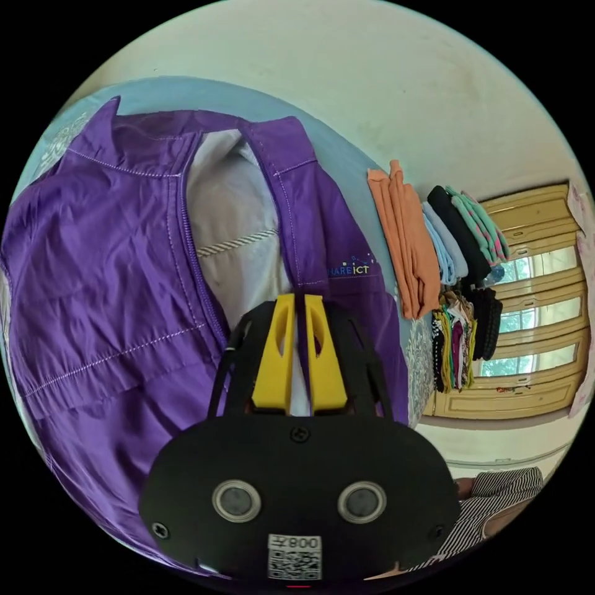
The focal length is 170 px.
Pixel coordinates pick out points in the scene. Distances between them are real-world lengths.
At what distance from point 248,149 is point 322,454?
0.845 ft

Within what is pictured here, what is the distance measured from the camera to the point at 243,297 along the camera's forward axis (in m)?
0.15

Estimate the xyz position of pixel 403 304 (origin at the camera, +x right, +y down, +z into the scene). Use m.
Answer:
(0.248, 0.004, 0.377)

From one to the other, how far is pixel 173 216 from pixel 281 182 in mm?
118

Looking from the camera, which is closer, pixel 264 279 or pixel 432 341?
pixel 264 279

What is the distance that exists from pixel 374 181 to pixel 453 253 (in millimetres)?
403

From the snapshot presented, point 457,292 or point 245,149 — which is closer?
point 245,149

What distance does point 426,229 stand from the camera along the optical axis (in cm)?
45.2

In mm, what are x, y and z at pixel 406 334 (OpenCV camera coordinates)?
(275, 81, 396)

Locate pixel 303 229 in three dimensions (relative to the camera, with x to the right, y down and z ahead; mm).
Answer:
(4, -76, 172)

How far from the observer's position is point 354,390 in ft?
0.21

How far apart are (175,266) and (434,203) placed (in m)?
0.79

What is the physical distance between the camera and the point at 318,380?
0.07 m

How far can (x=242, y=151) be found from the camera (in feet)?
0.49

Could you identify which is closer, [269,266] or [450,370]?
[269,266]

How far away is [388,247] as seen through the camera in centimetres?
37.8

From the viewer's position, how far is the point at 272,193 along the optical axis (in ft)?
0.54

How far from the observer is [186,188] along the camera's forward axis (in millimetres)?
105

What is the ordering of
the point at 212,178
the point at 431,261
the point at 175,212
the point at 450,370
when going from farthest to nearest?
the point at 450,370
the point at 431,261
the point at 212,178
the point at 175,212

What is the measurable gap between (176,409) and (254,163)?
0.861ft

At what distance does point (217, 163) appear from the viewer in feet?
0.46

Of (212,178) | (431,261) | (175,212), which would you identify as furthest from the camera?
(431,261)

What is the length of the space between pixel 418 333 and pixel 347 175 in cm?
48.5
